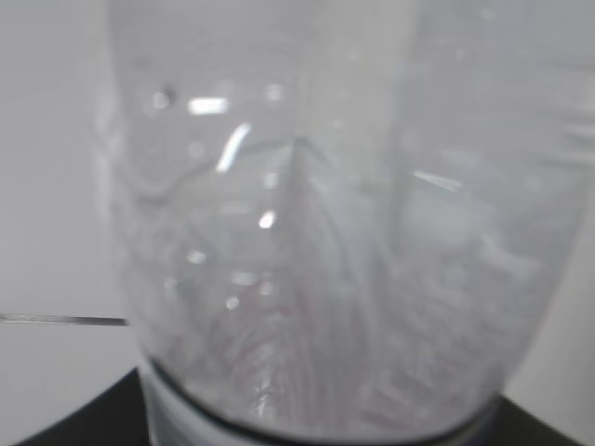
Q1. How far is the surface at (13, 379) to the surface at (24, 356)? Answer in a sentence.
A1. The distance is about 0.026 metres.

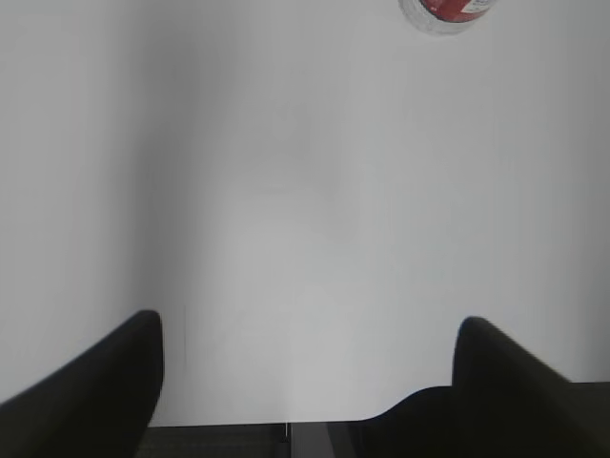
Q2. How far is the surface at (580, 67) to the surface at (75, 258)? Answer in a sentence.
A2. The distance is about 0.395 metres.

